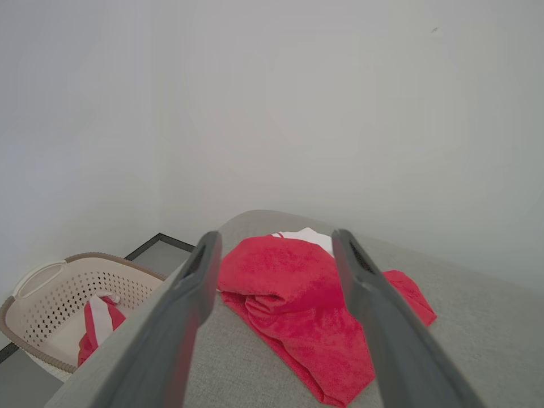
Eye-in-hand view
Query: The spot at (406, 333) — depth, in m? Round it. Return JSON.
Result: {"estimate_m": 0.06}
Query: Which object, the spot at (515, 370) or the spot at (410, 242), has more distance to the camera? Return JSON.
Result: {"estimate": "spot at (410, 242)"}
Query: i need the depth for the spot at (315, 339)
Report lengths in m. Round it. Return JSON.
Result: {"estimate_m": 0.28}
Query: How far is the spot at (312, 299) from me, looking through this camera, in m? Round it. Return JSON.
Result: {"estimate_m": 0.29}
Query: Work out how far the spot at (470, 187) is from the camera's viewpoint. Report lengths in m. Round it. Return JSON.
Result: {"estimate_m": 0.52}
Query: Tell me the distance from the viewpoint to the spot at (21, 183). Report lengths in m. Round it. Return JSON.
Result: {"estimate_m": 0.49}
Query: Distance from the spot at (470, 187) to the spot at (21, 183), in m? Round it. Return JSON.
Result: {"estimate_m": 0.84}
